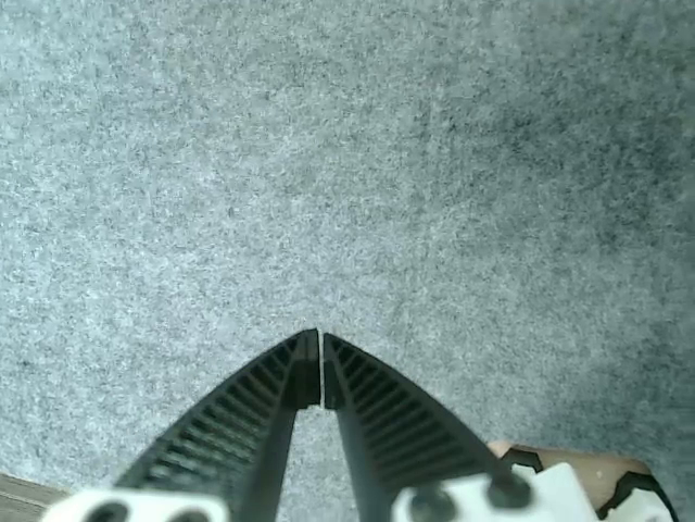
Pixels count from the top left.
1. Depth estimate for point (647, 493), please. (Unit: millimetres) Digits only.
231
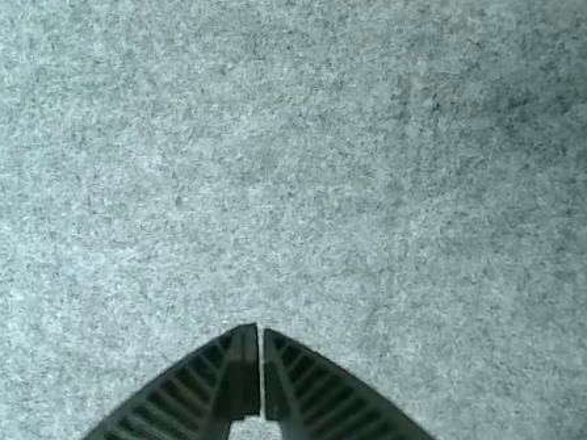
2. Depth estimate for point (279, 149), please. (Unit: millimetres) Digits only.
257
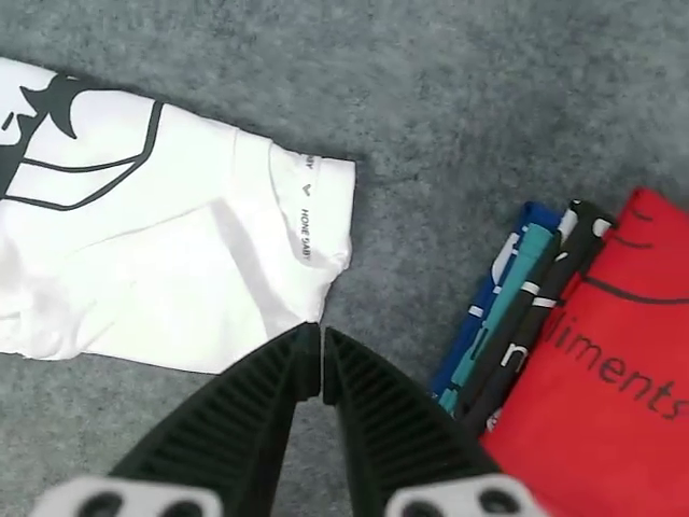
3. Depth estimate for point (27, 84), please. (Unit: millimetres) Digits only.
231
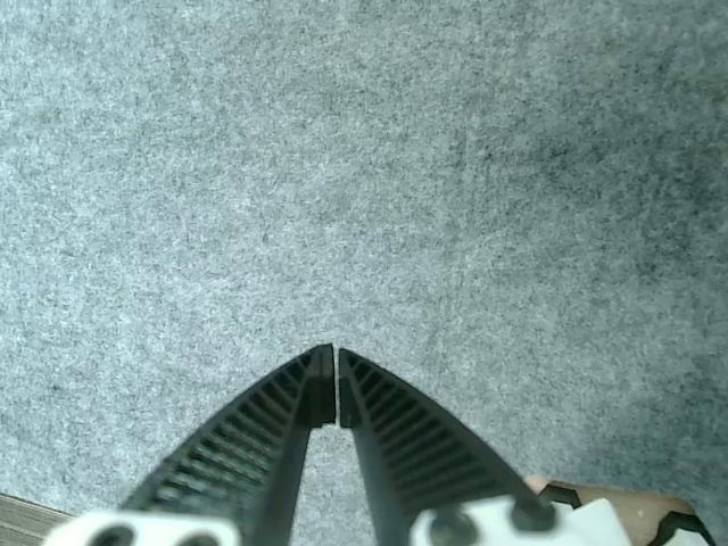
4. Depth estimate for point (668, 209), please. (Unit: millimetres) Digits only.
225
